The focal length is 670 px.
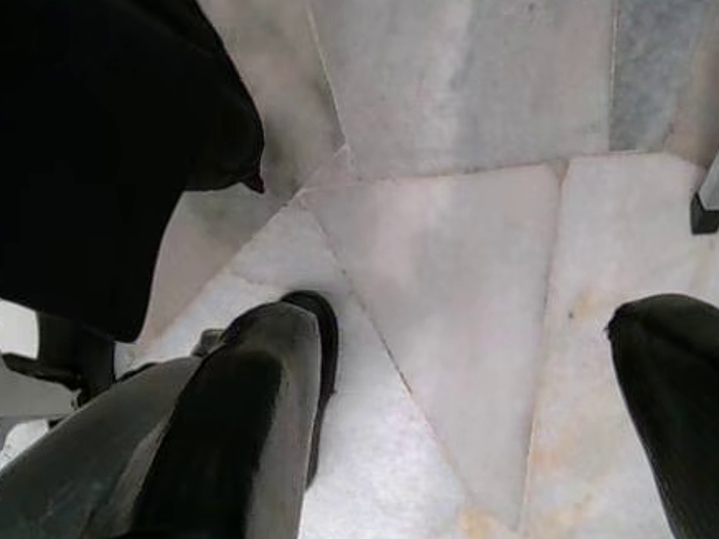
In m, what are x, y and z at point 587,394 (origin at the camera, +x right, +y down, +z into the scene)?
(0.209, 0.115, 0.608)

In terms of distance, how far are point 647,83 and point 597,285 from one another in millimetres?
187

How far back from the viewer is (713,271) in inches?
23.35

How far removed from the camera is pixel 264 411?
0.220ft

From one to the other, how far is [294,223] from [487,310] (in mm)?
197

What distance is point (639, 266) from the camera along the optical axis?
1.965 ft

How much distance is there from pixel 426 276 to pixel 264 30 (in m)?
0.276

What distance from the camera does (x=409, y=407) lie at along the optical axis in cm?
62.5

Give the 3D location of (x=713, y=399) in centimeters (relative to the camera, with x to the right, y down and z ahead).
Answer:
(3.8, 1.4, 7.1)

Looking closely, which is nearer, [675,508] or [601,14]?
[675,508]

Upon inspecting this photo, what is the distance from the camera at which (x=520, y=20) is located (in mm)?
598

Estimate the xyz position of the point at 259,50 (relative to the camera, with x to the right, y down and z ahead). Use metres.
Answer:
(-0.093, -0.206, 0.624)

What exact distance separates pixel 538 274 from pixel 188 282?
1.075ft

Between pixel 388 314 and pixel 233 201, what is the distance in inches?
7.09

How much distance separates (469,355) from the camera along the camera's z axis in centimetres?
61.7

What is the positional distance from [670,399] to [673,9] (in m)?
0.610

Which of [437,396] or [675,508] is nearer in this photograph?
[675,508]

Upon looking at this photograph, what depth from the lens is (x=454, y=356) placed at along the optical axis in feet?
2.029

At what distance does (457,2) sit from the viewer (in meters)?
0.603

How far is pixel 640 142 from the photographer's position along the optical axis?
59.2 centimetres

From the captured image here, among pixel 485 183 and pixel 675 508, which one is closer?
pixel 675 508
